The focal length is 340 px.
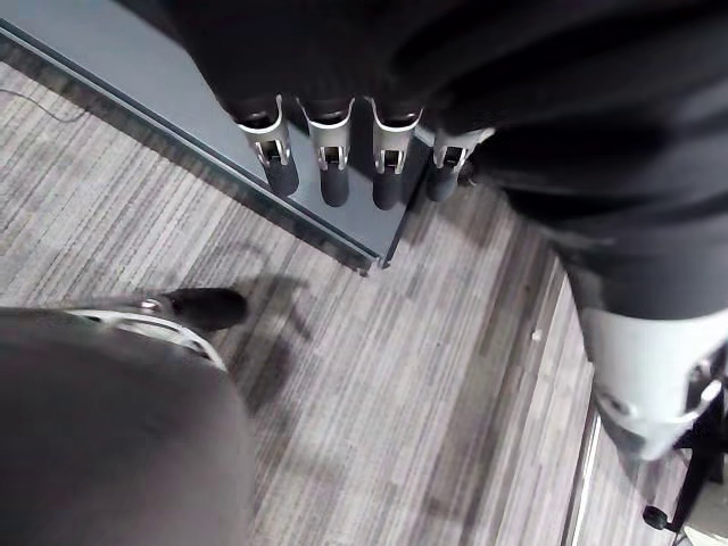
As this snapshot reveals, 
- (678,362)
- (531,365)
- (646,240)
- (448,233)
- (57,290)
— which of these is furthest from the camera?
(531,365)

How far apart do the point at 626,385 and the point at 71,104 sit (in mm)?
714

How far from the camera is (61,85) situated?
496mm

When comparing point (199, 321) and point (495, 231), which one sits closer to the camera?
point (199, 321)

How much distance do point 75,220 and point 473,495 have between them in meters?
0.894

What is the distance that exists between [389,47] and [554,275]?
1009 millimetres

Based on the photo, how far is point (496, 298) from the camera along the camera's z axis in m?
0.843

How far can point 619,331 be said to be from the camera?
8.7cm

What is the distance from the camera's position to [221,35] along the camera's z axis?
6.6cm

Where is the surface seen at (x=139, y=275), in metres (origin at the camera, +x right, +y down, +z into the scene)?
(-0.360, -0.011, 0.531)

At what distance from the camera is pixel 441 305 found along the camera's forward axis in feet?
2.534

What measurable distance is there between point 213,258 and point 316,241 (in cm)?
18.3

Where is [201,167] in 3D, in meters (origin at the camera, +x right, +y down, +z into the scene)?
(-0.287, -0.191, 0.576)

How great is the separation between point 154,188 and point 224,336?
0.258 metres

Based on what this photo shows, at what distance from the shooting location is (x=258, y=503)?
0.573m

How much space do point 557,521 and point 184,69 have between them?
1.192 m

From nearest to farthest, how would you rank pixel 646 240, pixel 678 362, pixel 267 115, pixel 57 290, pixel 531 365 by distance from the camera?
1. pixel 646 240
2. pixel 678 362
3. pixel 267 115
4. pixel 57 290
5. pixel 531 365

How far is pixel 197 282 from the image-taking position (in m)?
0.565

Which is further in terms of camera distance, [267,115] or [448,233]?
[448,233]

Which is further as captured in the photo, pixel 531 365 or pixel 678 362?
pixel 531 365

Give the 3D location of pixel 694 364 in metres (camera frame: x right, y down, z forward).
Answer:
(0.082, 0.021, 0.088)

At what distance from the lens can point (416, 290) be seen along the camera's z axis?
0.748 metres

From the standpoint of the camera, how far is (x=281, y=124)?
12.1cm
